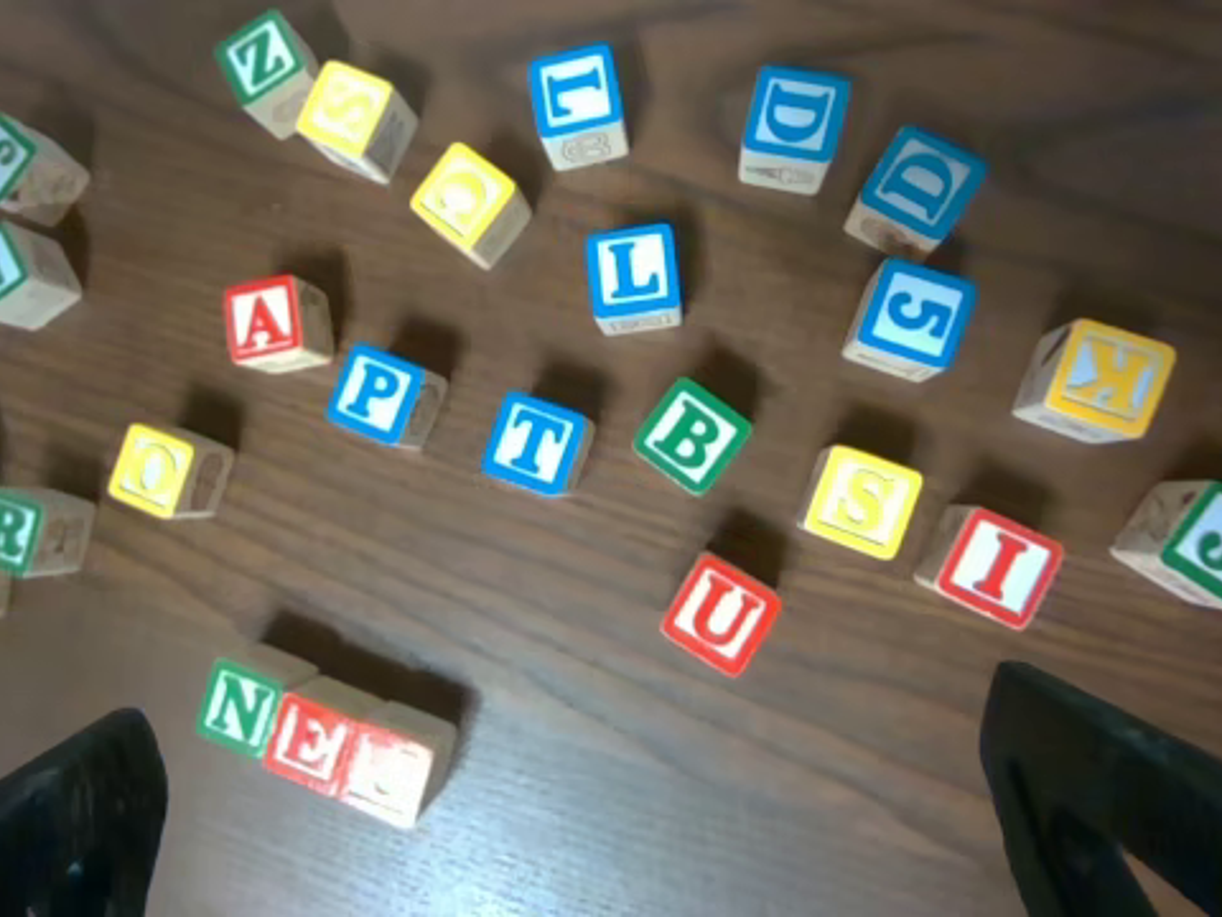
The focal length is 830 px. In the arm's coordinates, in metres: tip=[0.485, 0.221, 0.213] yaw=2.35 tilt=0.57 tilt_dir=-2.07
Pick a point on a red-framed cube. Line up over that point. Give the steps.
Red-framed cube: pixel (724, 607)
Spot straight below the gripper: (653, 614)
Gap right in the picture: about 0.025 m
Gap up in the picture: about 0.005 m
Picture right, in the arm's axes = (cos(yaw), sin(yaw)) = (cos(2.35), sin(2.35)) = (-0.703, 0.711)
Picture up, in the arm's axes = (-sin(yaw), cos(yaw)) = (-0.711, -0.703)
Move = gap right * picture right + gap up * picture up = 0.025 * (-0.703, 0.711) + 0.005 * (-0.711, -0.703) = (-0.021, 0.014) m
Goal = tip + move = (0.485, 0.221) + (-0.021, 0.014) = (0.464, 0.235) m
Distance to move = sqrt((-0.021)^2 + 0.014^2) = 0.025 m
Lined up to begin with (within 0.02 m)? 0.025 >= 0.02, so no
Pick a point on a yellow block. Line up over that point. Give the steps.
Yellow block: pixel (861, 508)
Spot straight below the gripper: (653, 614)
Gap right in the picture: about 0.069 m
Gap up in the picture: about 0.037 m
Picture right, in the arm's axes = (cos(yaw), sin(yaw)) = (cos(2.35), sin(2.35)) = (-0.703, 0.711)
Picture up, in the arm's axes = (-sin(yaw), cos(yaw)) = (-0.711, -0.703)
Move = gap right * picture right + gap up * picture up = 0.069 * (-0.703, 0.711) + 0.037 * (-0.711, -0.703) = (-0.075, 0.023) m
Goal = tip + move = (0.485, 0.221) + (-0.075, 0.023) = (0.410, 0.244) m
Distance to move = sqrt((-0.075)^2 + 0.023^2) = 0.078 m
Lined up to begin with (within 0.02 m)? 0.078 >= 0.02, so no
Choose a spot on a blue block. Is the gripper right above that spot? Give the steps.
Blue block: pixel (538, 436)
Spot straight below the gripper: (653, 614)
Gap right in the picture: about -0.037 m
Gap up in the picture: about 0.062 m
Picture right, in the arm's axes = (cos(yaw), sin(yaw)) = (cos(2.35), sin(2.35)) = (-0.703, 0.711)
Picture up, in the arm's axes = (-sin(yaw), cos(yaw)) = (-0.711, -0.703)
Move = gap right * picture right + gap up * picture up = -0.037 * (-0.703, 0.711) + 0.062 * (-0.711, -0.703) = (-0.018, -0.070) m
Goal = tip + move = (0.485, 0.221) + (-0.018, -0.070) = (0.467, 0.151) m
Distance to move = sqrt((-0.018)^2 + (-0.070)^2) = 0.072 m
Lined up (within 0.02 m)? 0.072 >= 0.02, so no
